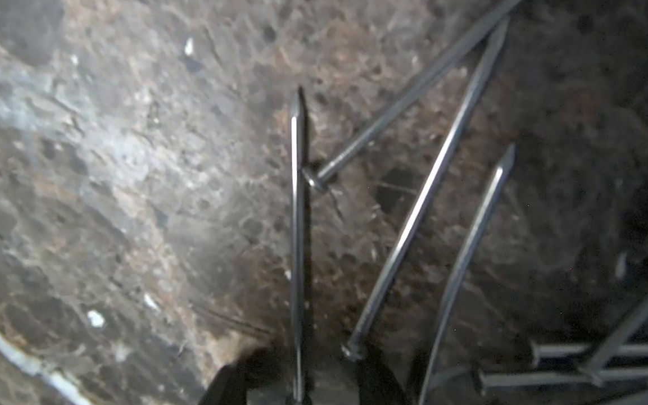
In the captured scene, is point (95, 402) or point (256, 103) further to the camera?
point (95, 402)

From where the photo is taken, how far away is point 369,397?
0.289 feet

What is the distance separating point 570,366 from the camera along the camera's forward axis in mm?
98

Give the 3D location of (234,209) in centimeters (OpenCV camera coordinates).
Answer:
(-2.1, 0.1, 8.6)

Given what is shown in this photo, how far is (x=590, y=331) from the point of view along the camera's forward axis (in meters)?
0.096

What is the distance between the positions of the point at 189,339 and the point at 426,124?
76 millimetres

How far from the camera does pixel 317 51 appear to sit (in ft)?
0.240

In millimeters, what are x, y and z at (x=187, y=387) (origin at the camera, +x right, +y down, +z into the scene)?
(-37, 46, 105)

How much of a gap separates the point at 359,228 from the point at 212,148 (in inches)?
1.45

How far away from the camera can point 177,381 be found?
0.104m

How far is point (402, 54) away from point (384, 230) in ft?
0.117

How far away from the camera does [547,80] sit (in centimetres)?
7.5

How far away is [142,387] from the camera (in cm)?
10.5

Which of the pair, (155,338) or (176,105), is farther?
(155,338)

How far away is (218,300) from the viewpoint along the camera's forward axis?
9.5 cm

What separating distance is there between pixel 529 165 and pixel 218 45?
0.068 m

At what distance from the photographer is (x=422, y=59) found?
7.4 cm

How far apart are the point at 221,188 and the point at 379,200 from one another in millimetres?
35

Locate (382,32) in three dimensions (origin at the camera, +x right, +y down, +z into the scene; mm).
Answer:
(11, -31, 72)
